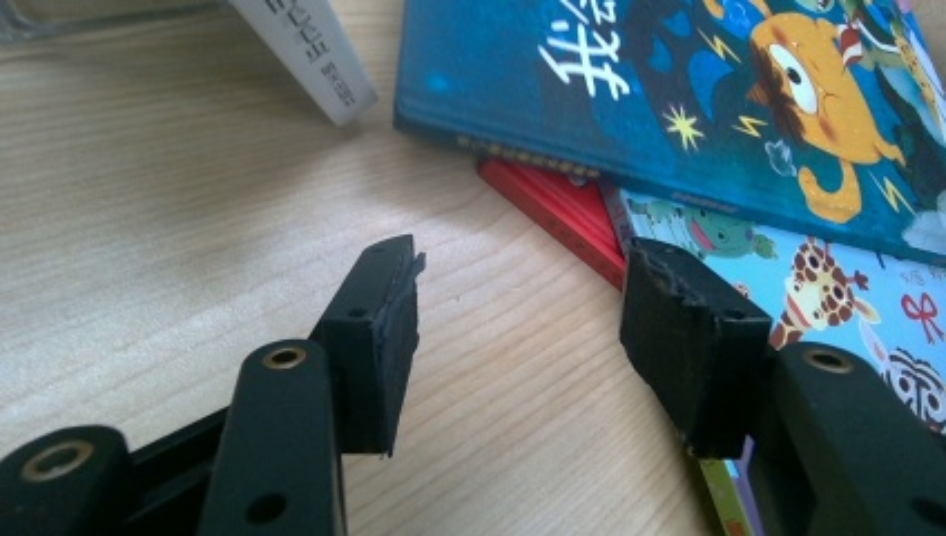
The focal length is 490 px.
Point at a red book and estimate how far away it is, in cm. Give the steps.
Pixel: (563, 206)
Opposite edges: (547, 229), (583, 185)
Apparent size = √((583 - 547)² + (229 - 185)²) = 57 px
Actual size ≈ 2.0 cm
Distance from the camera = focal length × actual size / apparent size = 490 × 2.0 / 57 = 17.2 cm
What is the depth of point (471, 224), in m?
0.161
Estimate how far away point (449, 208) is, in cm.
16.0
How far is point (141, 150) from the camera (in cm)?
13.1
